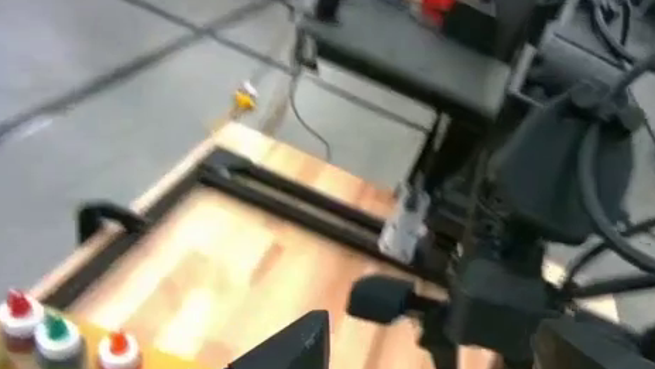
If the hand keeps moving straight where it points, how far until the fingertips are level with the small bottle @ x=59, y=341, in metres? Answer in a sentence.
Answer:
Projected onto the approach axis, the distance from the fingertips to the small bottle @ x=59, y=341 comes to 0.218 m.
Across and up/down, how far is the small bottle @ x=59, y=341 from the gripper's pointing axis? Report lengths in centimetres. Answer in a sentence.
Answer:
It's 27.9 cm left and 13.4 cm down in the gripper's frame.
